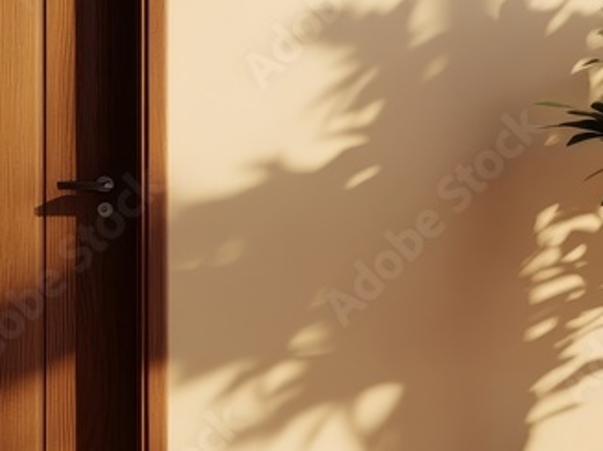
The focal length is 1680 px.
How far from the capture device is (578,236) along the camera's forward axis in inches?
167

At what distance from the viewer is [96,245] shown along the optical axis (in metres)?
4.29

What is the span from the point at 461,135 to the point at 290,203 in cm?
46

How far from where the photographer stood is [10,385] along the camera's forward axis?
4.27 metres

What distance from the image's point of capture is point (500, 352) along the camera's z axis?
14.0 feet

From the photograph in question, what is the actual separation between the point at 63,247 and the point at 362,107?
0.84 meters

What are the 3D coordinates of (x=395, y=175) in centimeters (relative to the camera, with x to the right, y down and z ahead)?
(24, -13, 423)

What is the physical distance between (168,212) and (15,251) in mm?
414

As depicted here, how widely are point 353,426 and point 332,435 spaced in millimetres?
56

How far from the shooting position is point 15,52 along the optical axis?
427 cm

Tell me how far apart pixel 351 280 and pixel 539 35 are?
2.55 ft

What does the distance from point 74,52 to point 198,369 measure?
87 centimetres

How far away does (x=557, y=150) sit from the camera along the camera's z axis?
167 inches

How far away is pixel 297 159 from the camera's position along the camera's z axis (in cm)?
423

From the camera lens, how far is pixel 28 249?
4.27m

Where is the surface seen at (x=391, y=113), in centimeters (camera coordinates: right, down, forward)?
(23, -28, 423)

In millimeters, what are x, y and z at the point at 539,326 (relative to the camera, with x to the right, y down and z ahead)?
(596, 254, 4259)

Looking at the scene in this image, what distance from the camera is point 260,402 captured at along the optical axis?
4.22 metres
